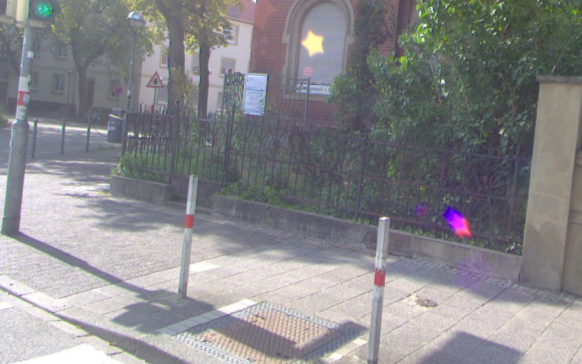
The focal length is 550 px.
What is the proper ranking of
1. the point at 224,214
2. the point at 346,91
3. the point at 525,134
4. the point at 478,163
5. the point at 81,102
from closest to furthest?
the point at 525,134 → the point at 478,163 → the point at 224,214 → the point at 346,91 → the point at 81,102

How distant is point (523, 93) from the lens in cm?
571

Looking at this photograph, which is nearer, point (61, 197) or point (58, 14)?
point (58, 14)

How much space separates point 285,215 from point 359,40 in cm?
499

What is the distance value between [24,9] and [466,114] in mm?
5064

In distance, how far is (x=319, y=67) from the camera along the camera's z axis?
45.8 feet

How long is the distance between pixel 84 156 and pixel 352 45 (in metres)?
7.98

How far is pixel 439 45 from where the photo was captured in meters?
5.94

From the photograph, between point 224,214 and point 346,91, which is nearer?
point 224,214

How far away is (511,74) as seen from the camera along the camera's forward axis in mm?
5719

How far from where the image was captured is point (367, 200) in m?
6.59

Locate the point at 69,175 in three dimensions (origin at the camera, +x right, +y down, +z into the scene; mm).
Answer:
(-4309, -159, 11508)

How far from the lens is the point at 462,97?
20.5ft

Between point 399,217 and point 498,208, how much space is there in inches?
46.2

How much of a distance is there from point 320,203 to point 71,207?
3.56m

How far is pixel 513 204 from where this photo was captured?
235 inches

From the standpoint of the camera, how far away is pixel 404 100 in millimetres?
6704

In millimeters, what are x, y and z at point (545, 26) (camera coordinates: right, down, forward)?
(2636, -1548, 5328)

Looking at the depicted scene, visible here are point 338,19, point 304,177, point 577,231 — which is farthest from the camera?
point 338,19

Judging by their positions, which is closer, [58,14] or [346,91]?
[58,14]

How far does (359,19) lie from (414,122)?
4.99 meters

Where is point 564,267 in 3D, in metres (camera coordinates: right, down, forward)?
(2.67, 0.81, 5.12)

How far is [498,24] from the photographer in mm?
5726
